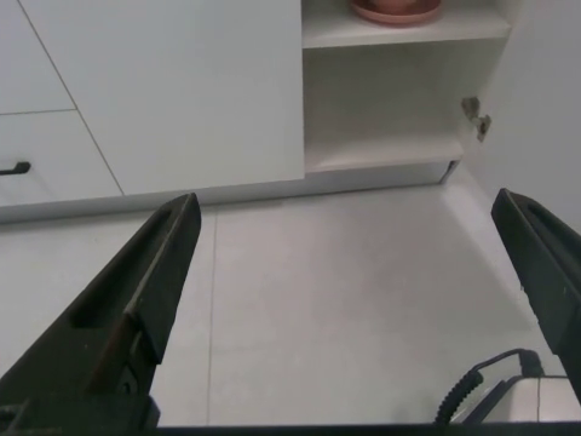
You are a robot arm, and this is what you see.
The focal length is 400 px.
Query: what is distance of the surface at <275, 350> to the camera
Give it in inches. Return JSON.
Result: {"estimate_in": 29.4}
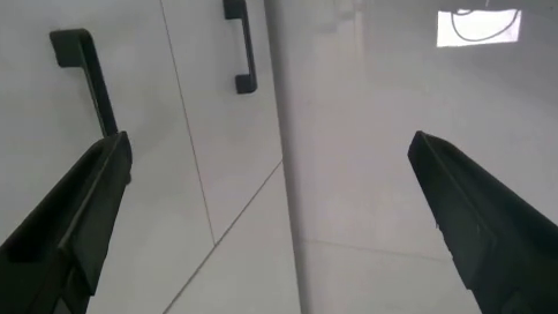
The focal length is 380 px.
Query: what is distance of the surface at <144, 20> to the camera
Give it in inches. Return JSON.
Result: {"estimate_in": 11.1}
